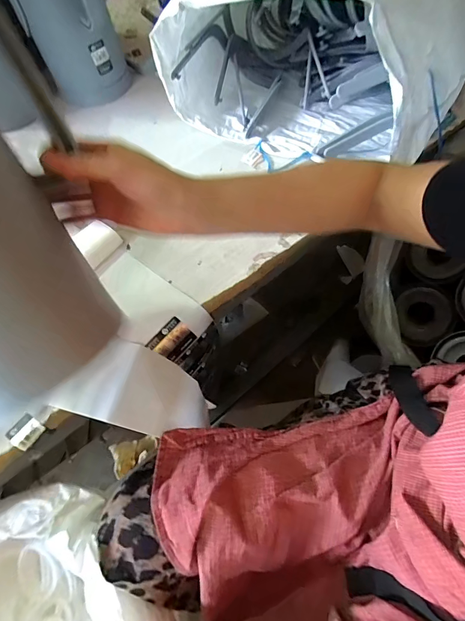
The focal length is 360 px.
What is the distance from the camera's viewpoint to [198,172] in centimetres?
65.2

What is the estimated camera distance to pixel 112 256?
1.768 ft

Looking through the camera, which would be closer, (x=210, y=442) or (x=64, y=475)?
(x=210, y=442)

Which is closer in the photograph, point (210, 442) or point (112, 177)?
point (112, 177)

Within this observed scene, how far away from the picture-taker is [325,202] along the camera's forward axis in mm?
368

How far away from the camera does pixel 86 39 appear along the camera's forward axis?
63.9cm

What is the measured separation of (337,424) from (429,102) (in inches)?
18.04

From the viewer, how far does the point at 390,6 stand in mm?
377

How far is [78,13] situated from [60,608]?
2.881 ft

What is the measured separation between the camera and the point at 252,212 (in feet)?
1.160

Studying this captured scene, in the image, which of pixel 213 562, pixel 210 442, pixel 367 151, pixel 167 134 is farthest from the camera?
pixel 167 134

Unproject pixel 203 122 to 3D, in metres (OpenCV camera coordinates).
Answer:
(-0.050, -0.357, 0.666)

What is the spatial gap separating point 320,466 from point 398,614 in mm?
170

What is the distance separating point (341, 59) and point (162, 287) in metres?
0.539

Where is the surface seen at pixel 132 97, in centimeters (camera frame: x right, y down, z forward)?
(-20.1, -44.1, 73.3)

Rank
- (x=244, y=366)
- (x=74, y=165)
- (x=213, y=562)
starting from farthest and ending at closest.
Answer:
(x=244, y=366)
(x=213, y=562)
(x=74, y=165)

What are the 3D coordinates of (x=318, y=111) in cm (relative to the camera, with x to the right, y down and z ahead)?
(16.7, -38.2, 65.9)

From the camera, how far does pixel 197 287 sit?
51.6cm

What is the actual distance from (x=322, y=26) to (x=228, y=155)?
282 millimetres

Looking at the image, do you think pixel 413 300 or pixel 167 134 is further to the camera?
pixel 413 300

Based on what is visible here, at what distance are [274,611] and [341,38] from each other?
2.959 feet

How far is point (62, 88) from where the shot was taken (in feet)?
2.395

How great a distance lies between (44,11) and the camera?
0.609 metres
